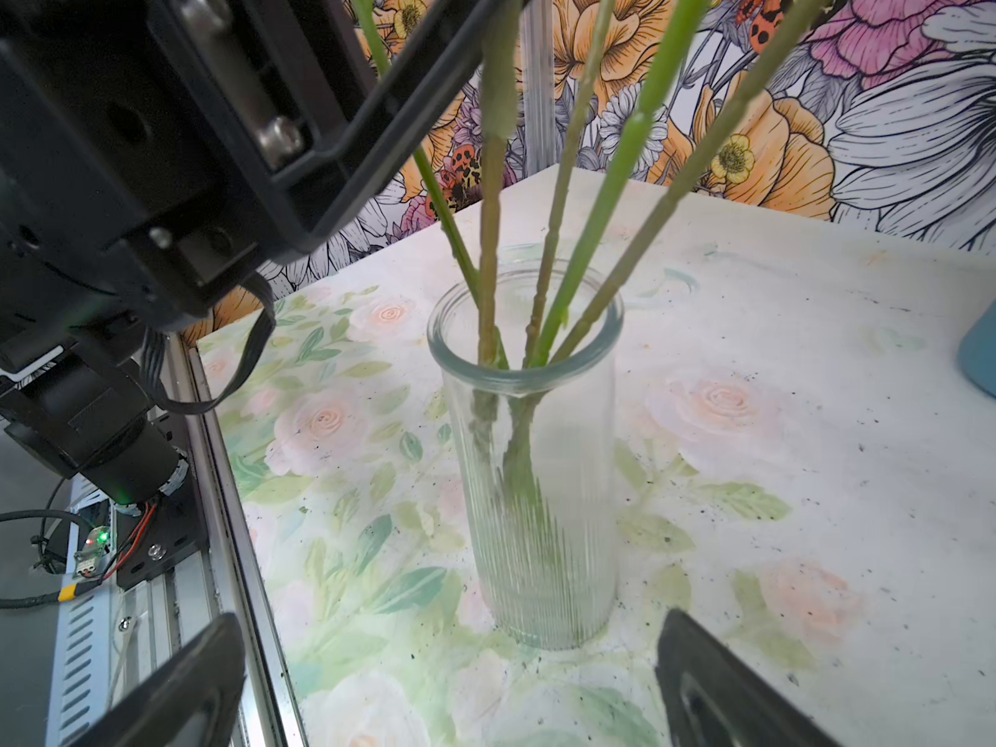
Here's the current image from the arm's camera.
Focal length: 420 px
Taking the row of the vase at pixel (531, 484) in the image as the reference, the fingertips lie below it.
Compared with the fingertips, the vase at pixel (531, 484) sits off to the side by 3 centimetres right.
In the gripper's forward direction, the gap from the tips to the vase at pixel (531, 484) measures 7 centimetres.
